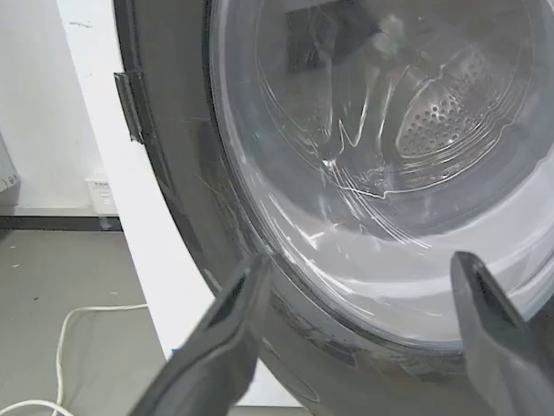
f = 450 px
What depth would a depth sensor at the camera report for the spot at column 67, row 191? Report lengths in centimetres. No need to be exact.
122 cm

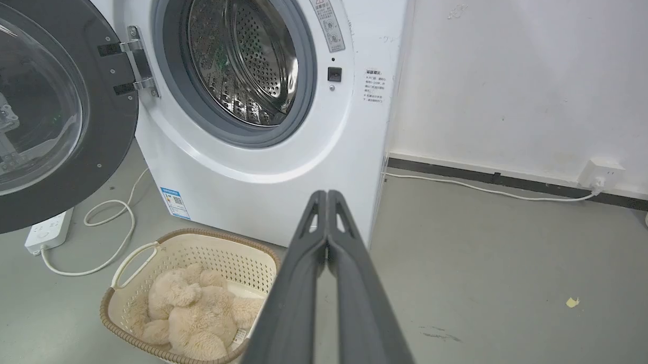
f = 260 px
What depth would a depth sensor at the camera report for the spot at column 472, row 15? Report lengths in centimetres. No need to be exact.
71 cm

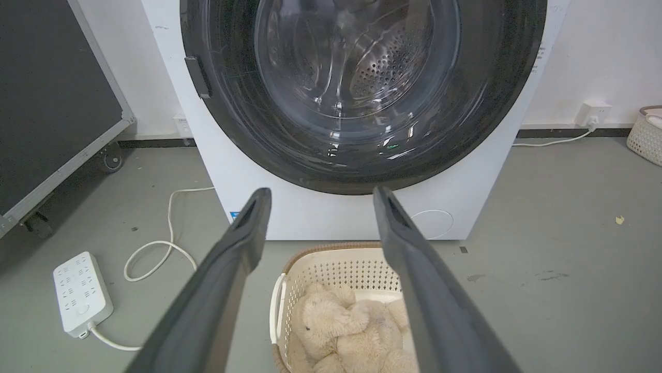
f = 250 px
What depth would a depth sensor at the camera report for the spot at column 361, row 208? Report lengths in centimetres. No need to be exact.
58 cm

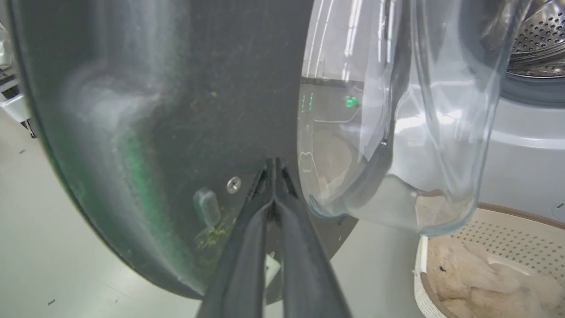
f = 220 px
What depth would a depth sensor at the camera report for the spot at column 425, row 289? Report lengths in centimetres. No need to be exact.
34 cm

